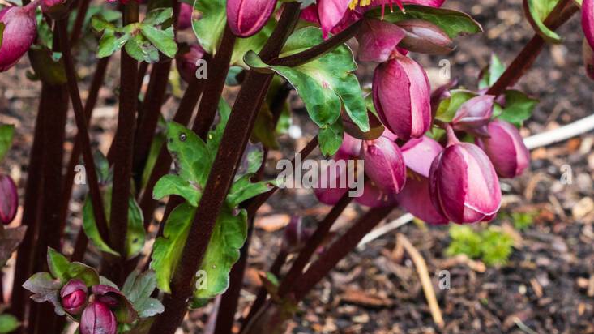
Camera-to-pink flower bud located at (403, 96) range in mm?
677 millimetres
Determine whether pixel (510, 310) is positioned farther from the camera than pixel (155, 145).
Yes
How far away from the viewer does pixel (572, 299) sit in mm?
1010 millimetres
